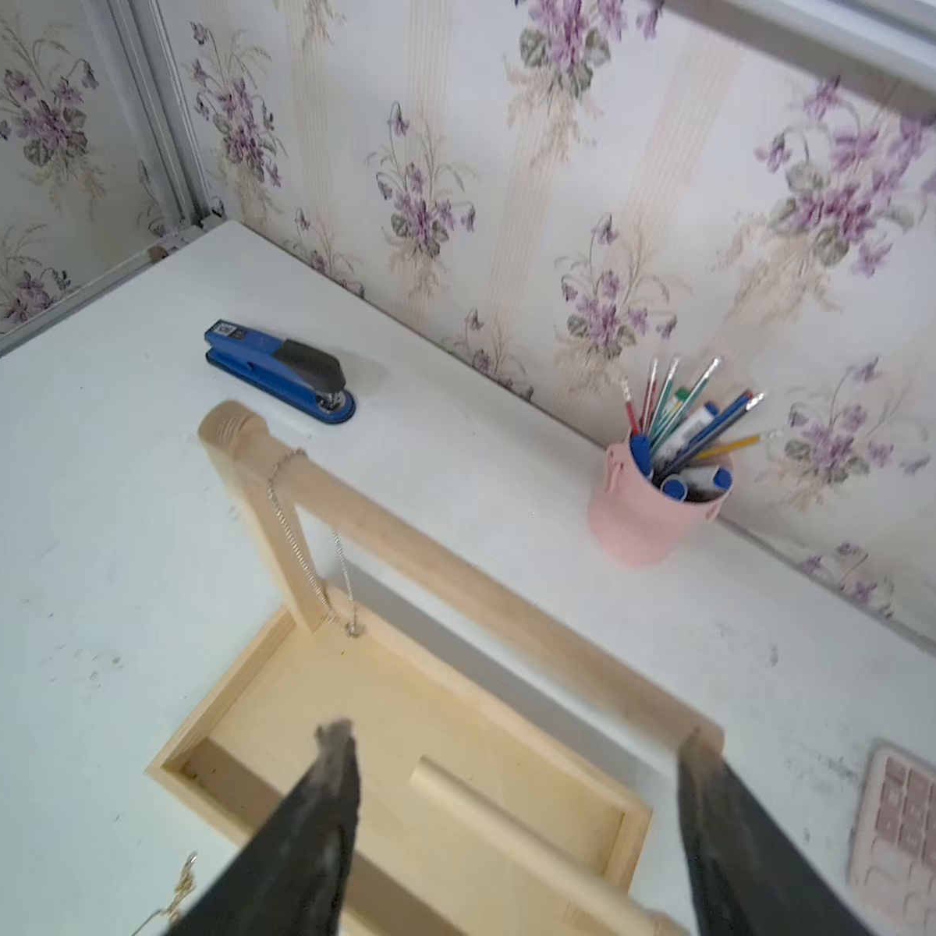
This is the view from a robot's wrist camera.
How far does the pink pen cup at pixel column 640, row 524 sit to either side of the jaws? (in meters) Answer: Right 0.110 meters
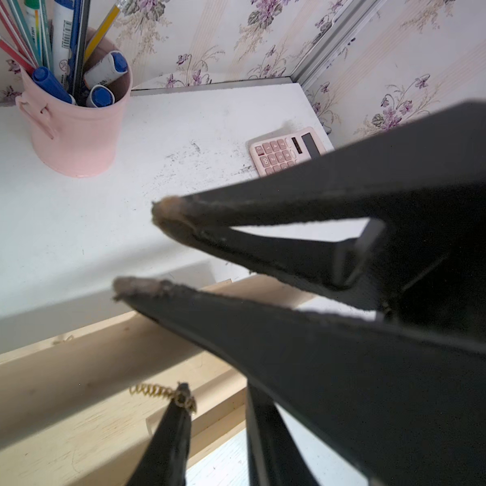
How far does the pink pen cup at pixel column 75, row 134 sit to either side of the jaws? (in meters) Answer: Left 0.141 meters
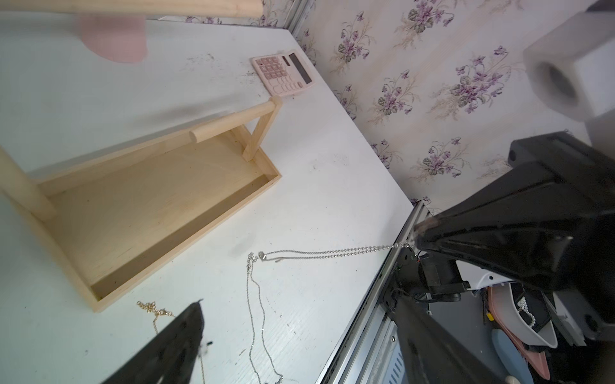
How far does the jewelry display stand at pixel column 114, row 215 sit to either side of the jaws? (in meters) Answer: Left 0.251 meters
